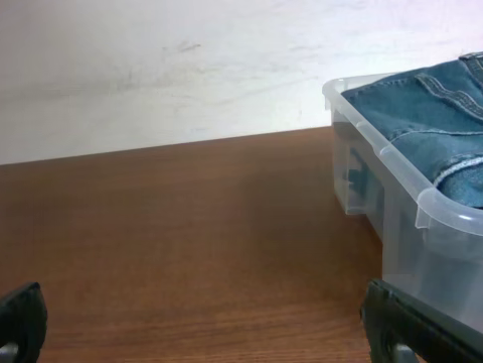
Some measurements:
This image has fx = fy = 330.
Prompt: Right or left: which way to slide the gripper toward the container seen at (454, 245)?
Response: right

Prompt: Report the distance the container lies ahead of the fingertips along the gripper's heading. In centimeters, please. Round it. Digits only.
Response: 8

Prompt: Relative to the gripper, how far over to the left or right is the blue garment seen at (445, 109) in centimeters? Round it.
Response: 21 right

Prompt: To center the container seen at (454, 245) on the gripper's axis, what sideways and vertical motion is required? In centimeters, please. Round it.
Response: 14 right; 4 down

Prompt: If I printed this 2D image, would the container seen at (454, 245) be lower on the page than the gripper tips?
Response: no

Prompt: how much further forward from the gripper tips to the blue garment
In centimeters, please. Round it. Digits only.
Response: 21

